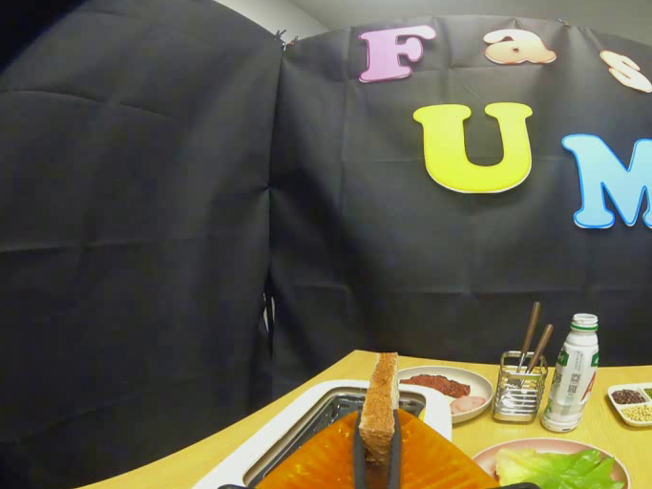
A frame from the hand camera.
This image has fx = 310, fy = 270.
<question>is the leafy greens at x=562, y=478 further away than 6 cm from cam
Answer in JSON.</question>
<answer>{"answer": true}</answer>
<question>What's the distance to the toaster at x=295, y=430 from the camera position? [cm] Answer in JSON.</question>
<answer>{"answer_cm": 16.4}</answer>
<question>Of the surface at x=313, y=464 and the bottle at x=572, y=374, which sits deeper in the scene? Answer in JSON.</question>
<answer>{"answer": "bottle at x=572, y=374"}</answer>
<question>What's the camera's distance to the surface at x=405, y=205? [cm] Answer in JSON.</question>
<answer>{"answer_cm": 78.5}</answer>
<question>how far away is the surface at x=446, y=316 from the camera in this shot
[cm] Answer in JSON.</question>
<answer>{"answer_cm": 70.6}</answer>
